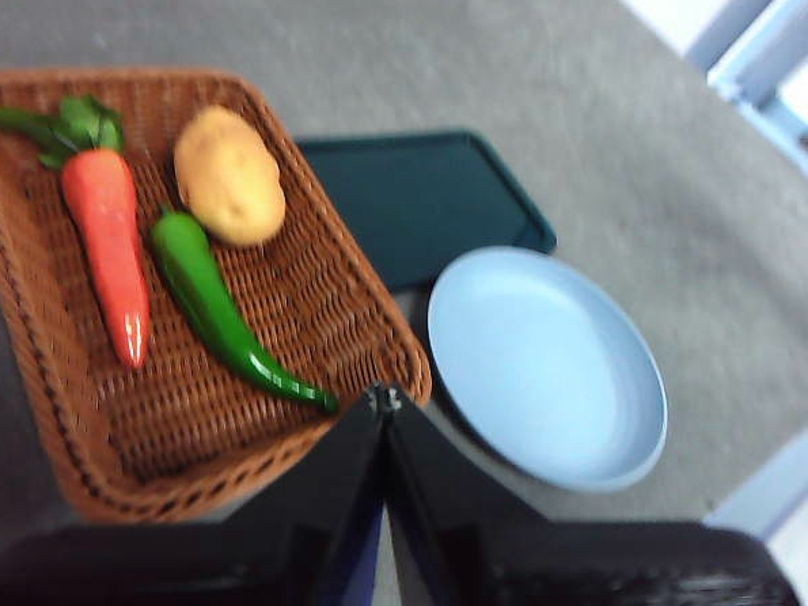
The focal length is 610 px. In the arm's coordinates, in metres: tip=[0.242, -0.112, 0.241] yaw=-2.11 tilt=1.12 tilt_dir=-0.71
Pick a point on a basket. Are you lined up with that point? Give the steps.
Basket: pixel (21, 294)
Spot straight below the gripper: below the image
Offset right in the image ≈ -0.128 m
Offset up in the image ≈ 0.128 m
Image right, in the arm's axes = (cos(yaw), sin(yaw)) = (cos(-2.11), sin(-2.11)) = (-0.513, -0.858)
Image up, in the arm's axes = (-sin(yaw), cos(yaw)) = (0.858, -0.513)
Move = offset right × image right + offset up × image up = -0.128 × (-0.513, -0.858) + 0.128 × (0.858, -0.513) = (0.175, 0.044) m
Goal = tip + move = (0.242, -0.112) + (0.175, 0.044) = (0.417, -0.068) m
Length of the move = √(0.175² + 0.044²) = 0.180 m
Lined up (within 0.02 m)? 0.180 ≥ 0.02, so no
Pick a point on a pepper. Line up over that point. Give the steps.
Pepper: pixel (217, 310)
Spot straight below the gripper: below the image
Offset right in the image ≈ -0.037 m
Offset up in the image ≈ 0.156 m
Image right, in the arm's axes = (cos(yaw), sin(yaw)) = (cos(-2.11), sin(-2.11)) = (-0.513, -0.858)
Image up, in the arm's axes = (-sin(yaw), cos(yaw)) = (0.858, -0.513)
Move = offset right × image right + offset up × image up = -0.037 × (-0.513, -0.858) + 0.156 × (0.858, -0.513) = (0.153, -0.048) m
Goal = tip + move = (0.242, -0.112) + (0.153, -0.048) = (0.395, -0.160) m
Length of the move = √(0.153² + (-0.048)²) = 0.160 m
Lined up before the move (within 0.02 m)? 0.160 ≥ 0.02, so no
